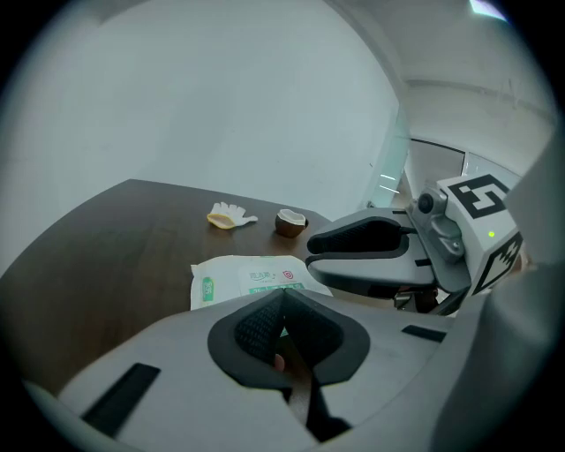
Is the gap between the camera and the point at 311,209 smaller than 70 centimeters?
No.
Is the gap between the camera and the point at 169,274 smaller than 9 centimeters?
No.
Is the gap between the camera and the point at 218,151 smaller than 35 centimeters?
No.
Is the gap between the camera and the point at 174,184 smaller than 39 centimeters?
No.
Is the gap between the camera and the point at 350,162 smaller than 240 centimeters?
Yes.
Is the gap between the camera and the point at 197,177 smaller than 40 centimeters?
No.
